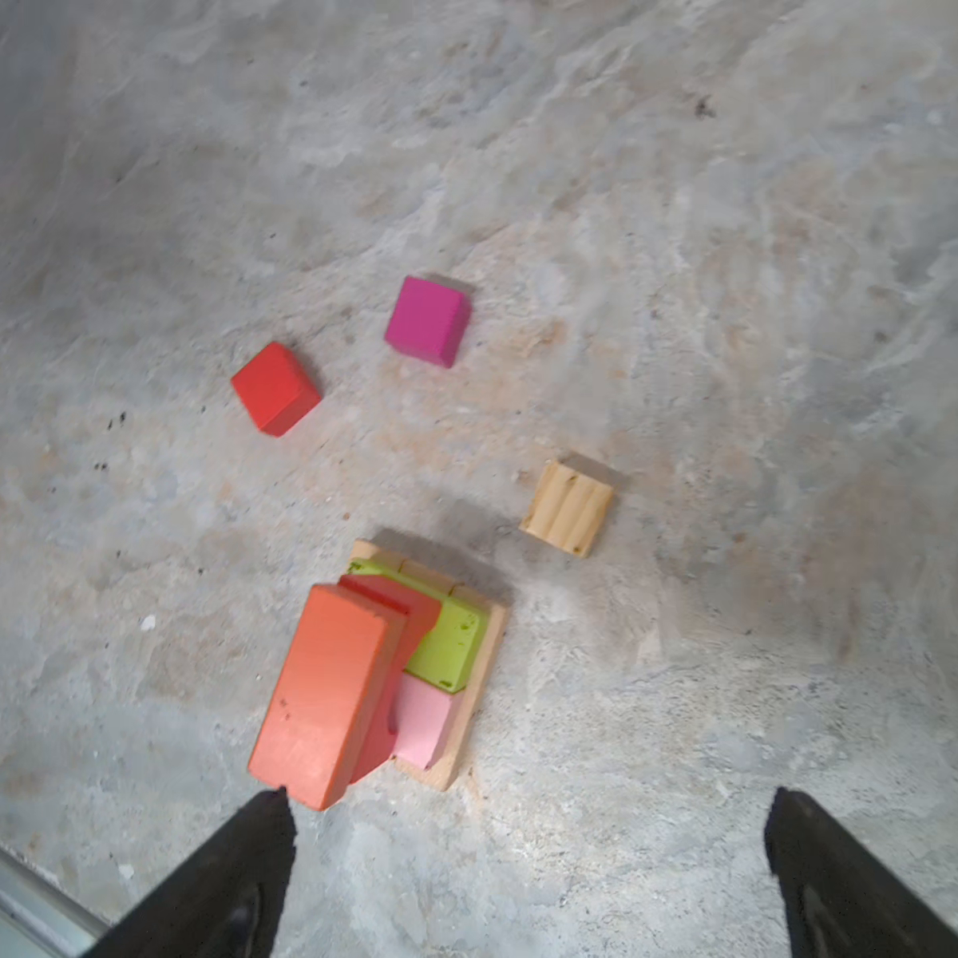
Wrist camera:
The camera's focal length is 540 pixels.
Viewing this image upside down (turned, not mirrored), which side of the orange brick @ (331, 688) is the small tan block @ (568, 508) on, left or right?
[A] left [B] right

[A]

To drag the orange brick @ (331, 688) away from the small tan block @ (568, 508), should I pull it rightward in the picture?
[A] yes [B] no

[B]

